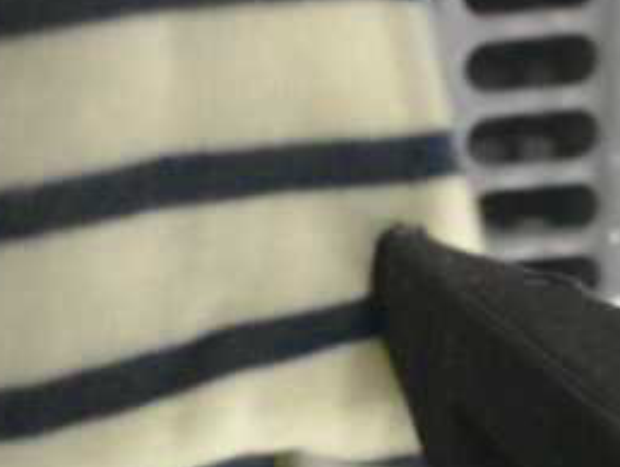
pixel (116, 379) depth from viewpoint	15 cm
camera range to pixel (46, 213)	14 cm
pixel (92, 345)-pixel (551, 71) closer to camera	Pixel (92, 345)
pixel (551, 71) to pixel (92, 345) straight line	17 cm
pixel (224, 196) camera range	15 cm
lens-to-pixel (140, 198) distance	14 cm
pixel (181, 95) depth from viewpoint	14 cm
